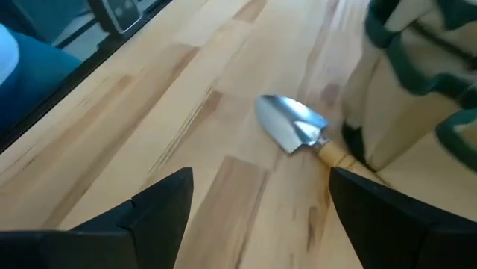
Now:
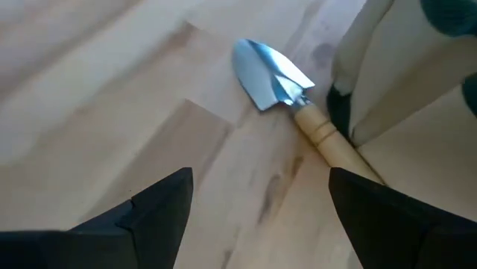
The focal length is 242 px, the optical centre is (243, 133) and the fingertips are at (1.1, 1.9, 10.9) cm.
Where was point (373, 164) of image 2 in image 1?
[393, 185]
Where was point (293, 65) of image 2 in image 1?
[308, 109]
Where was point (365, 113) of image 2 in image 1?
[377, 144]
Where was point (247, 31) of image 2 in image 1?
[265, 85]
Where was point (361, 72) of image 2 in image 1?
[366, 112]
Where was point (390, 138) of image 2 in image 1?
[402, 164]
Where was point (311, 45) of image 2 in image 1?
[319, 87]
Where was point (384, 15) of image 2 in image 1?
[374, 72]
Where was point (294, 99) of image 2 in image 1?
[315, 140]
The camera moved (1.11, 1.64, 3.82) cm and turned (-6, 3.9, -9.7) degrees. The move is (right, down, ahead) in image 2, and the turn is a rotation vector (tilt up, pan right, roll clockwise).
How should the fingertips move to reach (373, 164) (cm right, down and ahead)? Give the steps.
In image 1: (393, 185)
Lens distortion: small, but the point shifts too little to triangulate reliably
Depth by eye ≈ 14.2 cm
Right of the camera = (x − centre x) × depth / focal length = (373 − 243) × 14.2 / 242 = 7.6 cm
Down from the camera = (y − centre y) × depth / focal length = (164 − 133) × 14.2 / 242 = 1.8 cm
From the fingertips = (right, down, depth) − fingertips = (7.6, 1.8, 14.2) − (1.1, 1.9, 10.9) = (6.5, -0.1, 3.3) cm
Is that point where the fingertips would close? no
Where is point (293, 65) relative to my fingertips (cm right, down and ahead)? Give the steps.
In image 1: (308, 109)
Lens distortion: small
Without the rotation = (308, 109) rotated by (6, -3.9, 9.7) degrees = (297, 94)
Parallax in y = 94 − 65 = 29 px
Pixels from centre = 94 − 133 = -39 px
Depth = (focal length × move down − pixels from centre × move ahead) / parallax = (242 × 1.64 − (-39) × 3.82) / 29 = (396.88 − (-148.98)) / 29 = 545.86 / 29 = 18.8 cm
Right of the camera = (x − centre x) × depth / focal length = (293 − 243) × 18.8 / 242 = 3.9 cm
Down from the camera = (y − centre y) × depth / focal length = (65 − 133) × 18.8 / 242 = -5.3 cm
From the fingertips = (right, down, depth) − fingertips = (3.9, -5.3, 18.8) − (1.1, 1.9, 10.9) = (2.8, -7.2, 7.9) cm
Is that point where the fingertips would close? no
